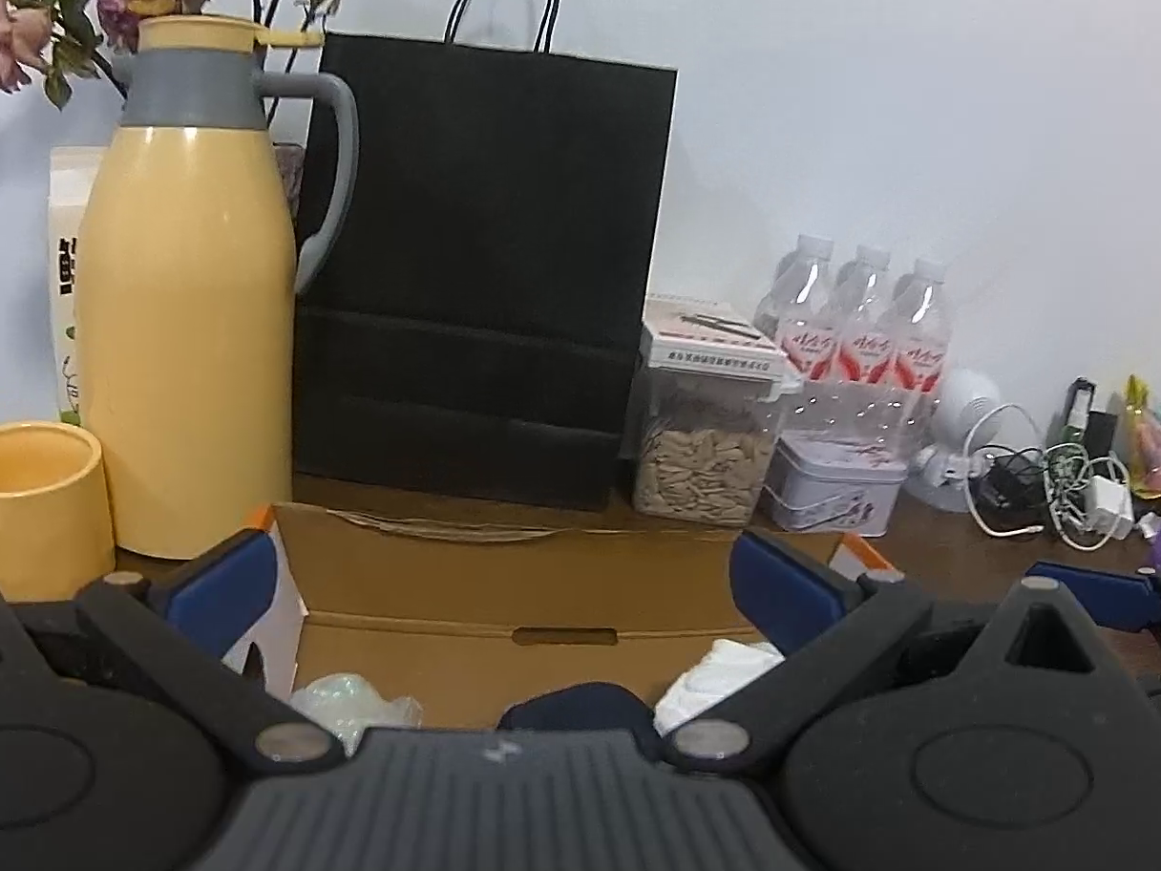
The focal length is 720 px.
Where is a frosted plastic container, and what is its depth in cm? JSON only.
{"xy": [825, 486], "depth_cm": 51.4}
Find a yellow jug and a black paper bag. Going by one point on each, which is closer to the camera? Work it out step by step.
Yellow jug: at (188, 270), depth ~ 35.1 cm
Black paper bag: at (470, 322), depth ~ 50.9 cm
Comparison: 35.1 < 50.9
Answer: yellow jug
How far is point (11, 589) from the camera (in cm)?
29.7
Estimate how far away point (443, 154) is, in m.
0.48
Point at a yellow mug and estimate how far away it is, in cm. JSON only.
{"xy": [24, 516], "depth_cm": 29.2}
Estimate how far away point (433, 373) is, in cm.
51.6
